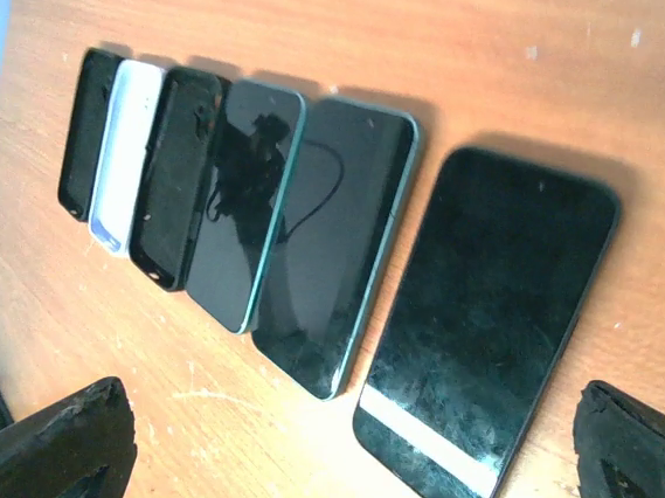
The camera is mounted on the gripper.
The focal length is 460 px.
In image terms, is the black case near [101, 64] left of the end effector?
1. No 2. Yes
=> 2
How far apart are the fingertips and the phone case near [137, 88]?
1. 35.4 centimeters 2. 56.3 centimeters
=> 1
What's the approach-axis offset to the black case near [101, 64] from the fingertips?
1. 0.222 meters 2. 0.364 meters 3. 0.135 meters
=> 2
